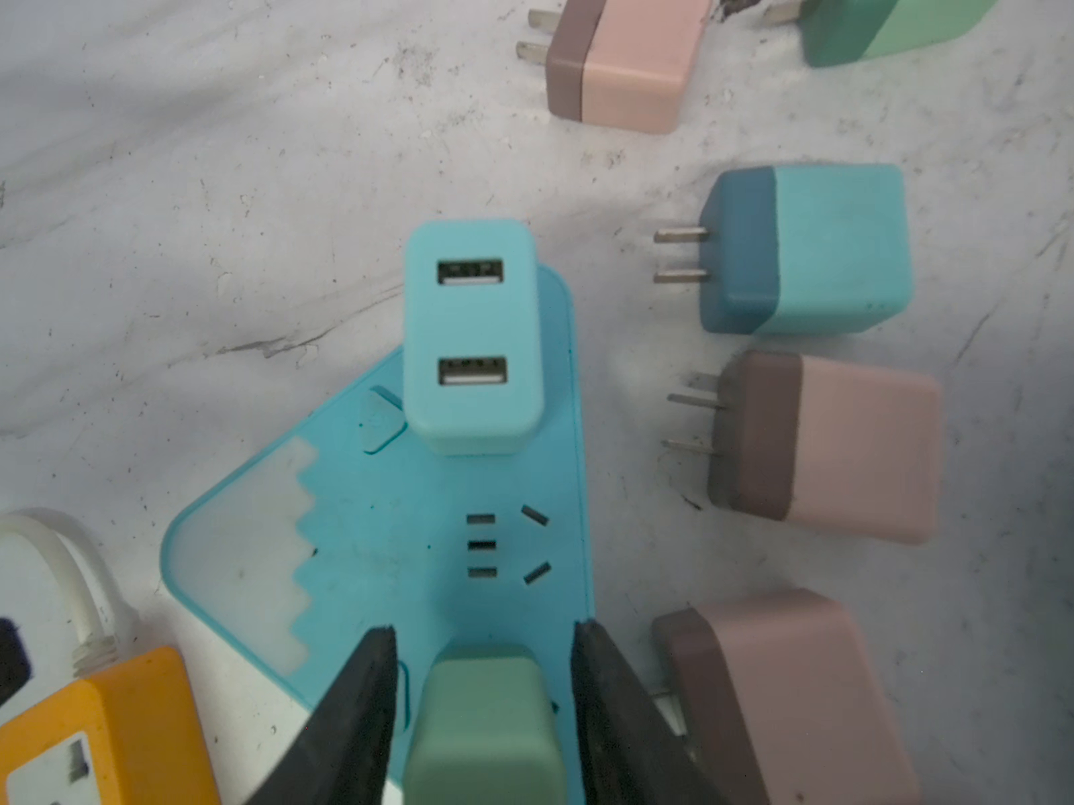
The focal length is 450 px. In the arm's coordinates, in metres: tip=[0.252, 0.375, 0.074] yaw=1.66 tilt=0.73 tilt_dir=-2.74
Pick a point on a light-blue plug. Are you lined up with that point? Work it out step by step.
Light-blue plug: pixel (472, 320)
Going straight down, the gripper lands at: (483, 639)
Gap right in the picture ≈ 0.007 m (measured in the arm's xy plane; from this camera angle, the point appears left of the landing spot)
Gap up in the picture ≈ 0.058 m
Picture right, in the arm's axes = (cos(yaw), sin(yaw)) = (cos(1.66), sin(1.66)) = (-0.089, 0.996)
Picture up, in the arm's axes = (-sin(yaw), cos(yaw)) = (-0.996, -0.089)
Move = gap right × picture right + gap up × picture up = 0.007 × (-0.089, 0.996) + 0.058 × (-0.996, -0.089) = (-0.058, 0.002) m
New position = tip + move = (0.252, 0.375) + (-0.058, 0.002) = (0.194, 0.377) m
Distance to move = √((-0.058)² + 0.002²) = 0.058 m
Lined up (within 0.02 m)? 0.058 ≥ 0.02, so no
